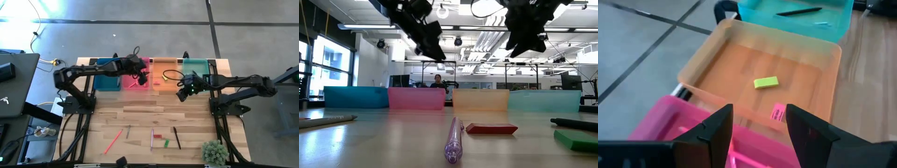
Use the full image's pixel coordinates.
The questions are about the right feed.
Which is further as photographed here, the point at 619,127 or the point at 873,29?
the point at 619,127

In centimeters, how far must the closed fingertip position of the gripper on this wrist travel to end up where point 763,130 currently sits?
17.1

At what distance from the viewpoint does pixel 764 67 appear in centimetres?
33.9

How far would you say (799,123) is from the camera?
3.33 inches

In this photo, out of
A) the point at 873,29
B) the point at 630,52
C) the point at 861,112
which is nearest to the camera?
the point at 861,112

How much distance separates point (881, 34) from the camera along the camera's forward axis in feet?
1.22

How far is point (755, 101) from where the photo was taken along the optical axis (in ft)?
0.98

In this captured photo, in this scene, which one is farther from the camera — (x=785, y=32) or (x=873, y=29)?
(x=873, y=29)

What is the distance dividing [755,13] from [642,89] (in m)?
1.43

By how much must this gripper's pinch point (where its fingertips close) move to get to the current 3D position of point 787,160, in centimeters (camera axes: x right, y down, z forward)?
(5.3, 10.1, 13.2)

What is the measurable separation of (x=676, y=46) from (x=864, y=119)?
1755 millimetres

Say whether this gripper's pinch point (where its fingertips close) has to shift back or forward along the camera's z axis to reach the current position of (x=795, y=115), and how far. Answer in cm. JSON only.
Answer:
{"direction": "back", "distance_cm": 1.9}

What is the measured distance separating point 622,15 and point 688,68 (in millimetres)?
2504

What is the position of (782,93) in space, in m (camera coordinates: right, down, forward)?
(0.068, 0.016, 0.303)

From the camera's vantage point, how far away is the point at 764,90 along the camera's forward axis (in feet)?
1.01

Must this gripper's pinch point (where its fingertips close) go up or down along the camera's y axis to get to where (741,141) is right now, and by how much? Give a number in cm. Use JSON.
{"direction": "down", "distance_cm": 7.8}

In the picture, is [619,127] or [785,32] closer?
[785,32]

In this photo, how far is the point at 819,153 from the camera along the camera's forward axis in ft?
0.22

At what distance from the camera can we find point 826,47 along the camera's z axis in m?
0.29

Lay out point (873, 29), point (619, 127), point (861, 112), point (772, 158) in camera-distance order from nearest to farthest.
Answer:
point (772, 158)
point (861, 112)
point (873, 29)
point (619, 127)

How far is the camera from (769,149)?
247 millimetres

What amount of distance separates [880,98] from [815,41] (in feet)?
0.54

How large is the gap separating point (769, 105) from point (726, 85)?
3.90 inches

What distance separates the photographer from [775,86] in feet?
1.02

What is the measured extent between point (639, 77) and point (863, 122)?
5.656 ft

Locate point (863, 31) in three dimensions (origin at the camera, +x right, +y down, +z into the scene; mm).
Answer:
(292, -137, 380)

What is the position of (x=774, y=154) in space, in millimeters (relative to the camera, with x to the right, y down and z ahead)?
(41, 114, 247)
